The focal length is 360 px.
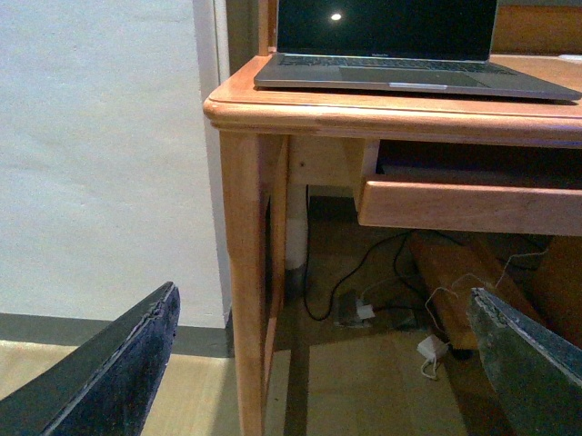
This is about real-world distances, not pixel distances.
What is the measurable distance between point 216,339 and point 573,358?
2.907ft

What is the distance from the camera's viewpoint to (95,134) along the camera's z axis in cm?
62.5

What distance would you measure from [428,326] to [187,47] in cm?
89.9

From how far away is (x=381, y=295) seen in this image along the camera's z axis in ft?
3.612

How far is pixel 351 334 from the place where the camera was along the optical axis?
97.8 centimetres

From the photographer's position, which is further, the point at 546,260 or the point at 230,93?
the point at 546,260

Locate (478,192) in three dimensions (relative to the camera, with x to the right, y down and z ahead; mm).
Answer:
(167, -28, 321)

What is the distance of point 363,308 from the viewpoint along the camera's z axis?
1.040 metres

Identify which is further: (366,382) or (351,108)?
(366,382)

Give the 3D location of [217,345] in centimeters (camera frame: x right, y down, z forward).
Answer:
(-18.1, 30.4, 89.9)

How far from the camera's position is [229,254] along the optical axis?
1.327ft

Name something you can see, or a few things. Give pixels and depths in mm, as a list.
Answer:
- desk leg (246, 282): 424 mm

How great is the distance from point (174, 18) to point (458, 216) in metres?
0.486

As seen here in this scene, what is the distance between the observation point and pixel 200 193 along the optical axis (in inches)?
26.73

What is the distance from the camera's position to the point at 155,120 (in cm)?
60.9

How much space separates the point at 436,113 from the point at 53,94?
0.601m

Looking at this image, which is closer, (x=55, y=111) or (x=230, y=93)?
(x=230, y=93)

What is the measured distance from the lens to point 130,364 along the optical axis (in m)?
0.076
